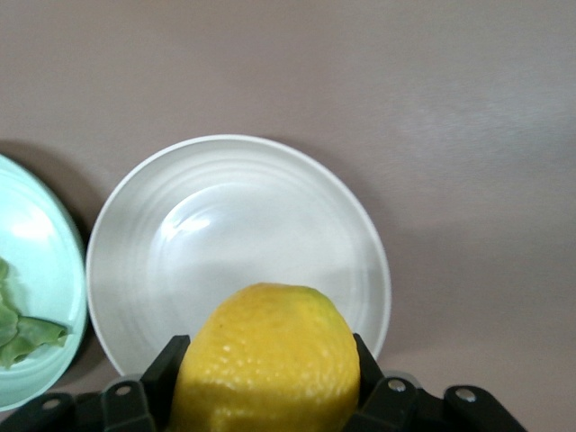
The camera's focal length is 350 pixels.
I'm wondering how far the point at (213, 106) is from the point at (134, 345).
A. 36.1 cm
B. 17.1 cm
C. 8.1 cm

B. 17.1 cm

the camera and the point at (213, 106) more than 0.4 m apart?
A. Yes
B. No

B. No

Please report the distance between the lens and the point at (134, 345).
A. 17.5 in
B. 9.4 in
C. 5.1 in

B. 9.4 in

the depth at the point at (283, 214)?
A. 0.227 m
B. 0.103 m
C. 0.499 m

A. 0.227 m

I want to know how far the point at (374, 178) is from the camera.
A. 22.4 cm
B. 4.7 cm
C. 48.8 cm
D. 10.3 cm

A. 22.4 cm

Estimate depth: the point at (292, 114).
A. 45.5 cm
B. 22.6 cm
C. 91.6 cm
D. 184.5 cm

B. 22.6 cm

